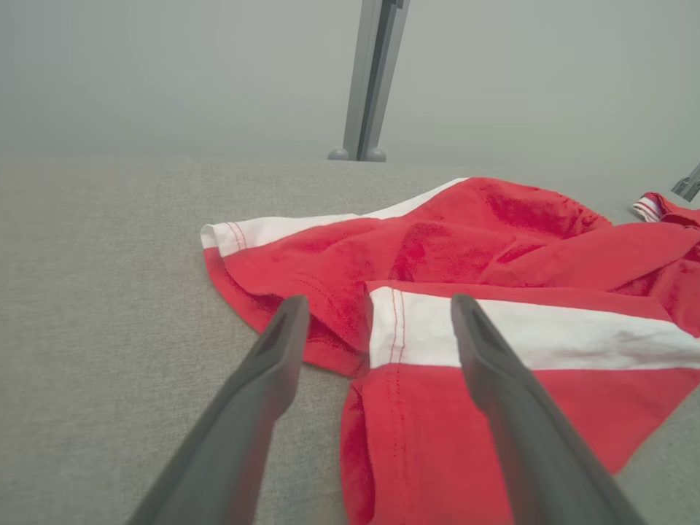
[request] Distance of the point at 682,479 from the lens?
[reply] Roughly 0.167 meters from the viewpoint.
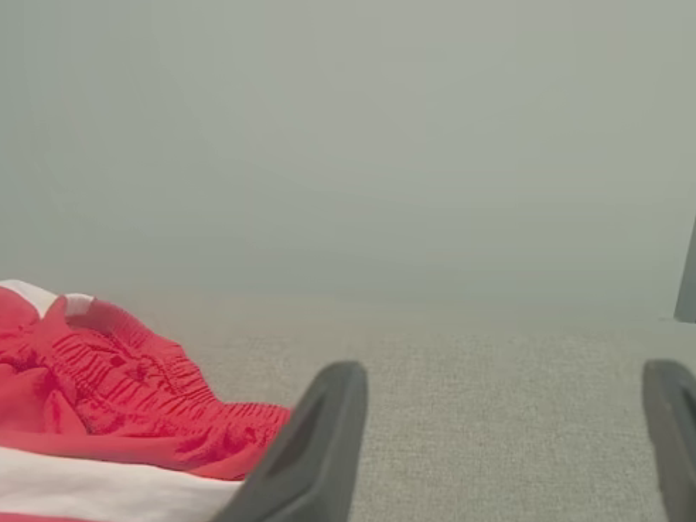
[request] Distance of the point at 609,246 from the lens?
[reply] Roughly 0.738 meters from the viewpoint.
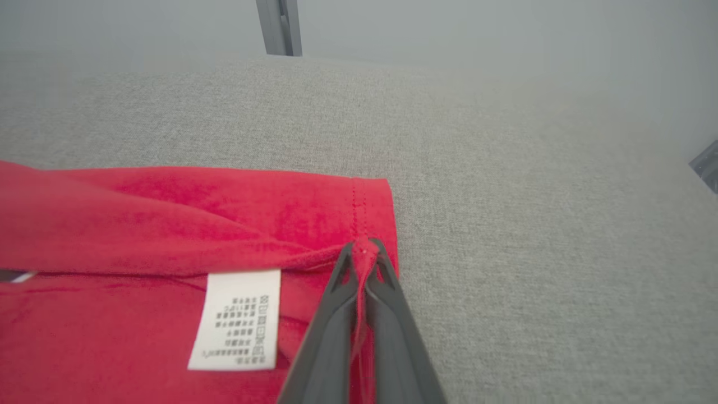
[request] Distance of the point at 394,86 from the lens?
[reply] Roughly 0.222 meters from the viewpoint.
